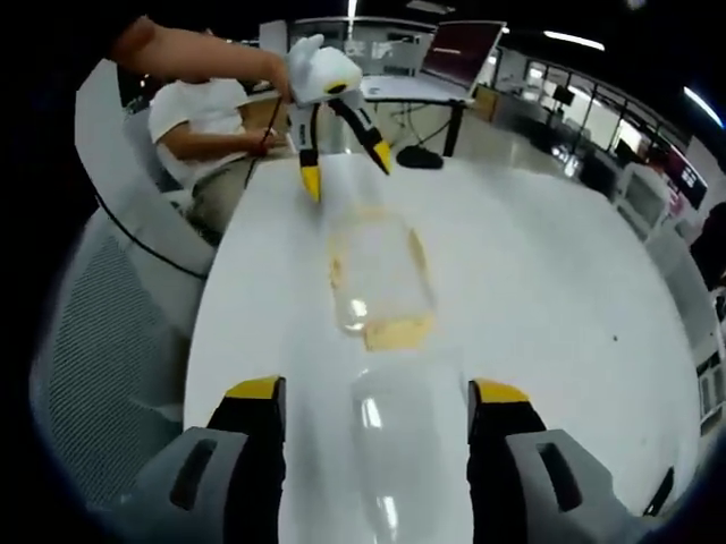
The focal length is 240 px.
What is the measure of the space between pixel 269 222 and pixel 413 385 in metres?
0.292

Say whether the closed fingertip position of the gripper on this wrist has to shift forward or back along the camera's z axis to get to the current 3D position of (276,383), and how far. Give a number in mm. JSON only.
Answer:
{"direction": "back", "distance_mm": 31}

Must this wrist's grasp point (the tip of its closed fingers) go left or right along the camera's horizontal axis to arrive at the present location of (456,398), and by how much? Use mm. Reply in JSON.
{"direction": "right", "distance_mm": 67}

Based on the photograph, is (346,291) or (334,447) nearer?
(334,447)

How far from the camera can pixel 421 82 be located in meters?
0.509

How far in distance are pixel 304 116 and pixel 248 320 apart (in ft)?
0.807

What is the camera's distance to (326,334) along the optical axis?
0.229 m

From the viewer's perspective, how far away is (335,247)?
30.1cm

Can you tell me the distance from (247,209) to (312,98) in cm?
22.0

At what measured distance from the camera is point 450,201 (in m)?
0.381

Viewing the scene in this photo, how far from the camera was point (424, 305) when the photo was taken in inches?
10.00

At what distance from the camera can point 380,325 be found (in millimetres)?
237

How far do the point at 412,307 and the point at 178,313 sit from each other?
27.8cm

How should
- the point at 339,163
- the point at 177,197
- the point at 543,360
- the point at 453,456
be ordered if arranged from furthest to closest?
the point at 177,197 > the point at 339,163 > the point at 543,360 > the point at 453,456

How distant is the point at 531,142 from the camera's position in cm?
318.4

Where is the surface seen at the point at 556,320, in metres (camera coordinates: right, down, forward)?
(0.242, 0.058, 0.245)

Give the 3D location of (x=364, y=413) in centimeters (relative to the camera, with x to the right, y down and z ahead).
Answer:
(-0.7, 11.9, 18.5)

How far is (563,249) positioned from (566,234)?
0.070 m

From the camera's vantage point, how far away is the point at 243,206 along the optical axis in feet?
1.169

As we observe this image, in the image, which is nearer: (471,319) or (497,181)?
(471,319)

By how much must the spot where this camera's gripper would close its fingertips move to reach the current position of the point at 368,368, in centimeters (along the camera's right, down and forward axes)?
(-1.6, 3.0, 8.3)

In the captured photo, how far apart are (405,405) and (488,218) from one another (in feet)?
1.044

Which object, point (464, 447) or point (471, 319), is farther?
point (471, 319)

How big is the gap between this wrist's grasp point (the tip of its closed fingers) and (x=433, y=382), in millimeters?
98

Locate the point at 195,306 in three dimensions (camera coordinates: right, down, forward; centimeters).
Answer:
(-22.5, 3.9, 24.4)

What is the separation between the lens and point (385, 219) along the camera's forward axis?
0.339 meters

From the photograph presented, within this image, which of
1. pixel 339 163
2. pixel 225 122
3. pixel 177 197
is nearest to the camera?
pixel 339 163
